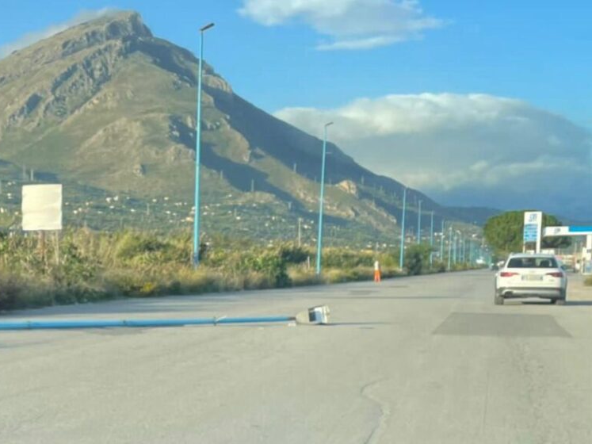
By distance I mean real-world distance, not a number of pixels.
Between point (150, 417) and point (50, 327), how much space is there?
28.8ft

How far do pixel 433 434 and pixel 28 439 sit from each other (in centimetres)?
342

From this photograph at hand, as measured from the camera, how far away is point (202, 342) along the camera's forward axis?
1580 centimetres

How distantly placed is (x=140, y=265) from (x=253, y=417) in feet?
86.2

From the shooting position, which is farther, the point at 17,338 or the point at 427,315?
the point at 427,315

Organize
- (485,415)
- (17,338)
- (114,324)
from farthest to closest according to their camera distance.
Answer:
(114,324) → (17,338) → (485,415)

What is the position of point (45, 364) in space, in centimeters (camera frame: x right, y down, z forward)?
(-315, 179, 1256)

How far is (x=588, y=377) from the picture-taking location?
501 inches

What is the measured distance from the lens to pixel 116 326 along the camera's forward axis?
18.2 meters

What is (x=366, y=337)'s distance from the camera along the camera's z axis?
17.4 m

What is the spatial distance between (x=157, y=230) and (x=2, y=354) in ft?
126

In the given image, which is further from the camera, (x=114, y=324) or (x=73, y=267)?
(x=73, y=267)

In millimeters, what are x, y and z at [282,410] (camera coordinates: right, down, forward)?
(-131, 1824, 9664)

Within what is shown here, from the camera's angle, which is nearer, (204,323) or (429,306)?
(204,323)

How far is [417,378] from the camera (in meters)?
12.2

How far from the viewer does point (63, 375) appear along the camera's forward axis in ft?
38.2

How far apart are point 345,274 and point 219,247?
13769 mm

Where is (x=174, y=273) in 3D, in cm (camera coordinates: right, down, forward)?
(-425, 179, 3494)

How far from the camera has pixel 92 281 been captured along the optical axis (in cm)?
2723

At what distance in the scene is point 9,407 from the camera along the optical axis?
9436 millimetres

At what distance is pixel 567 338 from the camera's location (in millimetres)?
18080

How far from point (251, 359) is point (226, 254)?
107ft

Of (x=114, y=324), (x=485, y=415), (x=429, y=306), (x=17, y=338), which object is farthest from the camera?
(x=429, y=306)
